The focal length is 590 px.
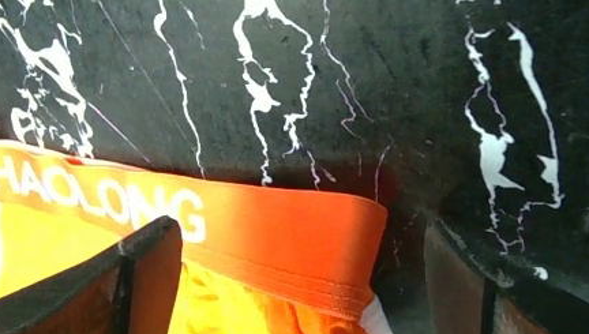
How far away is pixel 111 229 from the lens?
0.23 m

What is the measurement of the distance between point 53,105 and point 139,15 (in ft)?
0.25

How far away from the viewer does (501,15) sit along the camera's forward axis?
114 mm

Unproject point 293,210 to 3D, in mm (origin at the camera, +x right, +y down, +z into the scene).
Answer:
(0, 12, 168)

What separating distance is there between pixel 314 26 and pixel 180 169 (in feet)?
0.28

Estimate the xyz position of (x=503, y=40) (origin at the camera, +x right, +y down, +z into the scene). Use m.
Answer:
(0.042, -0.026, 0.116)

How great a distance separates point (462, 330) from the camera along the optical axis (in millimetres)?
105

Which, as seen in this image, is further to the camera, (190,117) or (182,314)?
(182,314)

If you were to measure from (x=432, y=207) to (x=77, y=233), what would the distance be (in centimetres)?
15.9

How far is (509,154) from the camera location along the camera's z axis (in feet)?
0.43

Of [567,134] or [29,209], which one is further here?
[29,209]

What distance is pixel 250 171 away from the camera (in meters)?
0.18

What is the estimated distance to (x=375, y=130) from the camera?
0.485 ft

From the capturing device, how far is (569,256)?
5.39 inches

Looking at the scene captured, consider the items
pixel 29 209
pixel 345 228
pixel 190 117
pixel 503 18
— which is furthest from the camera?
pixel 29 209

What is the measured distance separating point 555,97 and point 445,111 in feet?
0.08

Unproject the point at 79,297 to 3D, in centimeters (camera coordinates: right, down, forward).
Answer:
(-3.3, 2.0, 9.3)

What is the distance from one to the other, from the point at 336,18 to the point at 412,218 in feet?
0.19

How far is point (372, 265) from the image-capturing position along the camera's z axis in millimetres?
162

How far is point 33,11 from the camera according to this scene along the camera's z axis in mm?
201

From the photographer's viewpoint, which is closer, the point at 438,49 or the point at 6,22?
the point at 438,49

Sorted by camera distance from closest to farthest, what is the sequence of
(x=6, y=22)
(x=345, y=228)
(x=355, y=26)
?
(x=355, y=26)
(x=345, y=228)
(x=6, y=22)

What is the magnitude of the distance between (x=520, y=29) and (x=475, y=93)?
0.060ft
